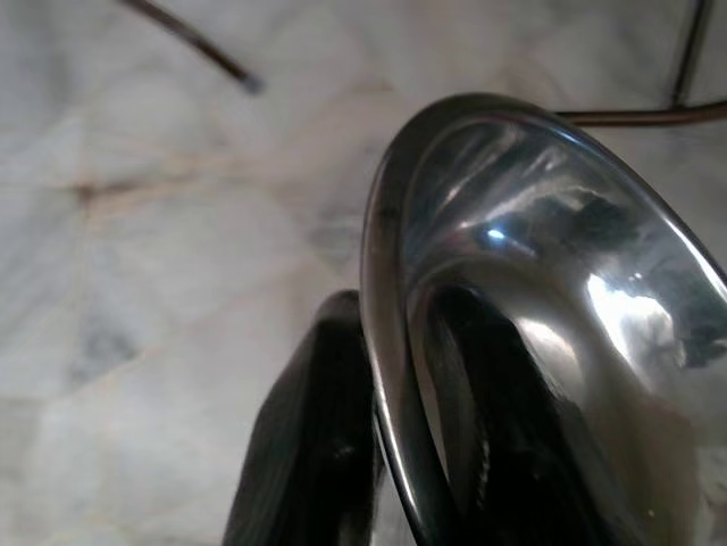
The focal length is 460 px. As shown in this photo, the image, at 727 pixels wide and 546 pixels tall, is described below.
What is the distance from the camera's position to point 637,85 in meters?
0.836

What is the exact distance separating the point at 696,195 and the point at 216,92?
2.920 ft

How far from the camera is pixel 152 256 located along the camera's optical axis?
31.94 inches

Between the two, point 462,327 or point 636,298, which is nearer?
point 462,327

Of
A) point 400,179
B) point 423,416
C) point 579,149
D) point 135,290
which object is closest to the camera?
point 423,416

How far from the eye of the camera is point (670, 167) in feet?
2.701

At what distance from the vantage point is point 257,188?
0.831m

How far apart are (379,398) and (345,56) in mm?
890

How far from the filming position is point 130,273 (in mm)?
803

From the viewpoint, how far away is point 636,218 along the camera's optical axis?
6.53 inches

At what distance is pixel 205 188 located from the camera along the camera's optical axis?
83.1 centimetres

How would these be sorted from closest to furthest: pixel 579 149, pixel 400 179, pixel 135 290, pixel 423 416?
pixel 423 416, pixel 400 179, pixel 579 149, pixel 135 290

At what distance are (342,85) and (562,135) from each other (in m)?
0.767

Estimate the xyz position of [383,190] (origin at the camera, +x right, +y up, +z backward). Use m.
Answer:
(0.003, 0.016, -0.090)

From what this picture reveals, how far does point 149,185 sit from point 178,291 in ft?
0.671

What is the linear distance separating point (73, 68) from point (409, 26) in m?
0.628

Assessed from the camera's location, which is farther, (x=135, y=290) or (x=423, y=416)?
(x=135, y=290)

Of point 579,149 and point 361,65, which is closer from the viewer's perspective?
point 579,149

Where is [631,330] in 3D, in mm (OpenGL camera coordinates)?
(96, -21, -168)

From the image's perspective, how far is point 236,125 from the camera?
84.0cm

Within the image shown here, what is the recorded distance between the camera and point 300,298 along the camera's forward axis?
0.801m

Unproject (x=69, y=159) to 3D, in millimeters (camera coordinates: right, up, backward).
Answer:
(-545, 208, -832)
